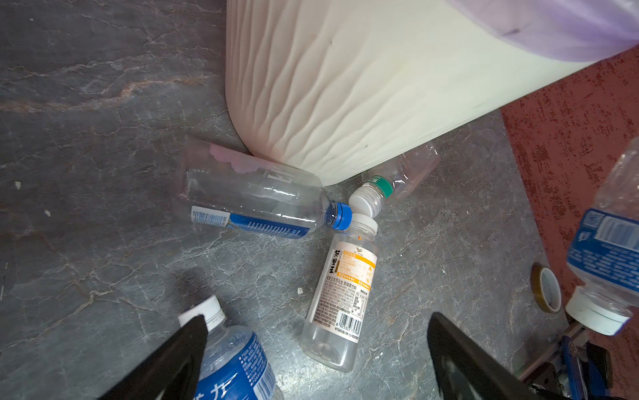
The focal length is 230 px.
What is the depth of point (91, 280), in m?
0.19
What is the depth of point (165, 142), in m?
0.23
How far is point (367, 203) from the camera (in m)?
0.28
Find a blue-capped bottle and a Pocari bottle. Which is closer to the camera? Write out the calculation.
Blue-capped bottle: pixel (231, 189), depth ≈ 19.3 cm
Pocari bottle: pixel (236, 371), depth ≈ 16.3 cm
Compare the depths: 16.3 < 19.3
Answer: Pocari bottle
